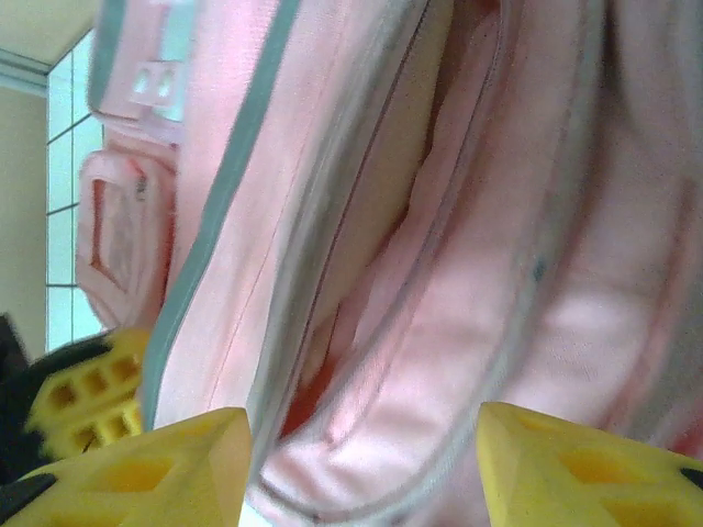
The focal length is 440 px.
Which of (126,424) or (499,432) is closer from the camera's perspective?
(499,432)

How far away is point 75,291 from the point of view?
1.739 ft

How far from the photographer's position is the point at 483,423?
0.087 metres

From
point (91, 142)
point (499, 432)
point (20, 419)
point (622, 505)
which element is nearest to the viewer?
point (622, 505)

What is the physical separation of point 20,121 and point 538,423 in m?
0.827

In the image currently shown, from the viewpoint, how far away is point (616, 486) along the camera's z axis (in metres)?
0.058

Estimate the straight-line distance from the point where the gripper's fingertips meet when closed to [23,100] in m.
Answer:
0.811

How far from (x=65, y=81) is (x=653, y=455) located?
69.9cm

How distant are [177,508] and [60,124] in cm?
66.4

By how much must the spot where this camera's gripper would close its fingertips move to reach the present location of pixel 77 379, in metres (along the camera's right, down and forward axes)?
(-0.114, 0.011, 0.082)

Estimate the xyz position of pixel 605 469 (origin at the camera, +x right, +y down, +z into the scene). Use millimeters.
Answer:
(41, 33, 70)

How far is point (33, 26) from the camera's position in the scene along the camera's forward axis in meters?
0.556

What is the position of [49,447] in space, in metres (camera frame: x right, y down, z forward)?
(-0.116, 0.069, 0.166)

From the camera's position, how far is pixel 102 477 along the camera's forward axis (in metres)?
0.066

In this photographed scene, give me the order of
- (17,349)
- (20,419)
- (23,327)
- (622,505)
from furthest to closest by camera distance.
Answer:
(23,327), (17,349), (20,419), (622,505)

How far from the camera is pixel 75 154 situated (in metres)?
0.532

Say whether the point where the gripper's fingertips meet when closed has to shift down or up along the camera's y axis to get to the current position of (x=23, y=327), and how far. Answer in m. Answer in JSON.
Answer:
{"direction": "down", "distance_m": 0.054}

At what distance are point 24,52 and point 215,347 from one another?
0.727 m

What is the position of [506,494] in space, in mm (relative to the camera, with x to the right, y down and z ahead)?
(28, 40, 76)

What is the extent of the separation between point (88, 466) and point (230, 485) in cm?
2.6

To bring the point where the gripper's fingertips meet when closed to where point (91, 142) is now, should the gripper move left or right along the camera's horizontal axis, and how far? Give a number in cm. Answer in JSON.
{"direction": "left", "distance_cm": 30.2}

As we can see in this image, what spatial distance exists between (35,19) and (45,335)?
1.364 feet

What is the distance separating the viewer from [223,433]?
0.257 feet

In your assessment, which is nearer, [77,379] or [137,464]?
[137,464]

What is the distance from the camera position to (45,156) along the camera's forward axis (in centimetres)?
67.5

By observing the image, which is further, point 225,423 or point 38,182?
point 38,182

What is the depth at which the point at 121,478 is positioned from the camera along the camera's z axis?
7.0cm
